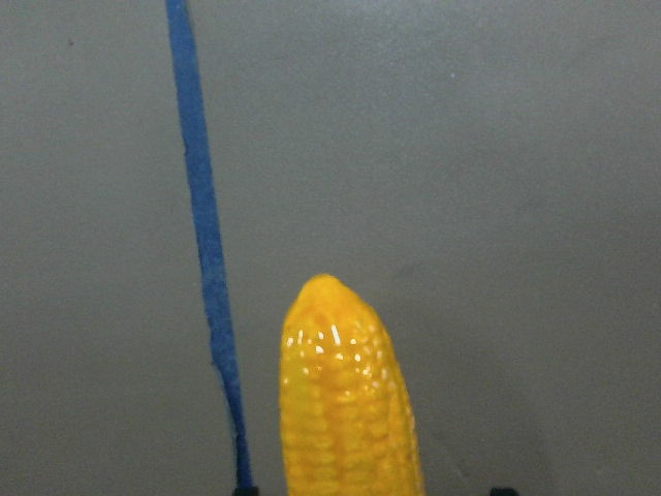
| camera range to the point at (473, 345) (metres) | 0.167 |
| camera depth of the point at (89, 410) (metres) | 0.186 |
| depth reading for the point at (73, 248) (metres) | 0.187 |
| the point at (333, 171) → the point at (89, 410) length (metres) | 0.133 |
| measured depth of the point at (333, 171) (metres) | 0.174 |
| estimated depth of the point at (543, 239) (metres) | 0.164 |
